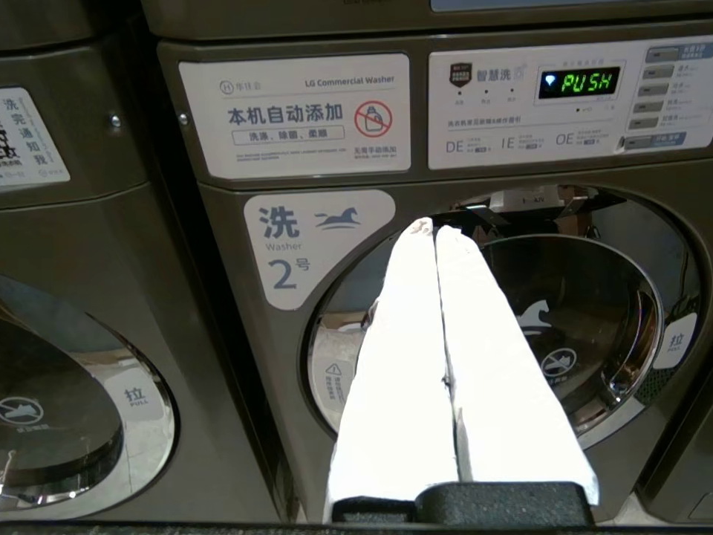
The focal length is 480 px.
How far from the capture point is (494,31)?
1.236 ft

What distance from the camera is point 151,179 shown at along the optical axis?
1.630 ft

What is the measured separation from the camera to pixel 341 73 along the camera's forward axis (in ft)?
1.300

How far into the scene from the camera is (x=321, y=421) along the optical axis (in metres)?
0.690

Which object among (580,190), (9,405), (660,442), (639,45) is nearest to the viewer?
(639,45)

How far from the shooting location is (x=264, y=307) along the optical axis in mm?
561

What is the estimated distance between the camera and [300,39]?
38.3 cm

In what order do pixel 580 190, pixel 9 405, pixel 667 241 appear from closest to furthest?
pixel 580 190
pixel 667 241
pixel 9 405

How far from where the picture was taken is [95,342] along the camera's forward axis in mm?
593

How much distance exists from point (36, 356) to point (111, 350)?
9.1cm

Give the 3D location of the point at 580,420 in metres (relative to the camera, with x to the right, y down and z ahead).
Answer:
(0.342, 0.234, 0.716)

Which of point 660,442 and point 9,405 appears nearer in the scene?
point 9,405

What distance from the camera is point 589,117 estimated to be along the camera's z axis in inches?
16.58

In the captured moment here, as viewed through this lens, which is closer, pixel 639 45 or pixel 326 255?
pixel 639 45

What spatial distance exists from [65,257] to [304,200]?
256 millimetres

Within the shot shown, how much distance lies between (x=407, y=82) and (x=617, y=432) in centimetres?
66.6

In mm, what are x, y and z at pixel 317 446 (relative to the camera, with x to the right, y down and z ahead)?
(-57, 270, 736)

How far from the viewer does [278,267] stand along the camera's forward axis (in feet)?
1.712

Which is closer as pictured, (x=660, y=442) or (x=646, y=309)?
(x=646, y=309)

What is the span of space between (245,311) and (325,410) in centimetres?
19.4

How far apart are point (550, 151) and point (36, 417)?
71.4cm

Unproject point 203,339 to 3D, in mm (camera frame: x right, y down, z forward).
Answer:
(-191, 91, 628)

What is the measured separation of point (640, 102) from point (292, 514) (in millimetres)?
951
